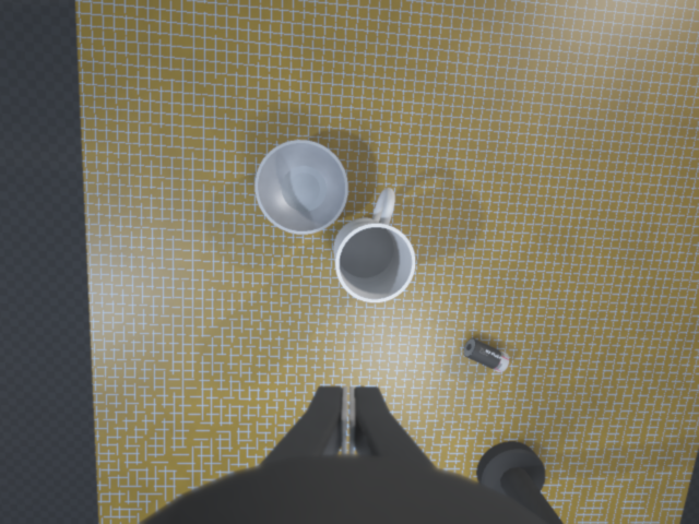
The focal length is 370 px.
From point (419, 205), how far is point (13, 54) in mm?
1160

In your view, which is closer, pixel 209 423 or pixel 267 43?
pixel 267 43

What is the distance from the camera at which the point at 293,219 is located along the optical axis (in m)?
0.431

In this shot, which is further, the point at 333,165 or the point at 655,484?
the point at 655,484

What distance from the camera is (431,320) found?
18.85 inches

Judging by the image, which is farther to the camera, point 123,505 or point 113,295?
point 123,505

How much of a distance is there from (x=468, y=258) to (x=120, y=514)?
0.571m

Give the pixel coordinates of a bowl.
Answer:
(301, 187)

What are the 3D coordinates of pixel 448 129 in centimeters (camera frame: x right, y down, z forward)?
(11.7, -15.7, 44.0)

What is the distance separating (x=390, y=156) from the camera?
441mm

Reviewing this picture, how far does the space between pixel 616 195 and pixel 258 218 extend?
17.49 inches

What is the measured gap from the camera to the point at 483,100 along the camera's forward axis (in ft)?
1.434

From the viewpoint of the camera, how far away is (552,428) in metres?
0.516

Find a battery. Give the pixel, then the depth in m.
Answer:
(486, 355), 0.464 m

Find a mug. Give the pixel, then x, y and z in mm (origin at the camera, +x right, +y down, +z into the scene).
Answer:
(374, 254), at (30, -9, 456)

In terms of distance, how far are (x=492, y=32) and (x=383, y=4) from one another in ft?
0.417

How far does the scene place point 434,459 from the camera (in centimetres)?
51.3

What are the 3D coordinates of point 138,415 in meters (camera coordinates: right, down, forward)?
(-0.270, 0.196, 0.476)

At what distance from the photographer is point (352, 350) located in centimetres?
47.9

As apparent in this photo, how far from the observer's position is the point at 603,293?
1.597 ft
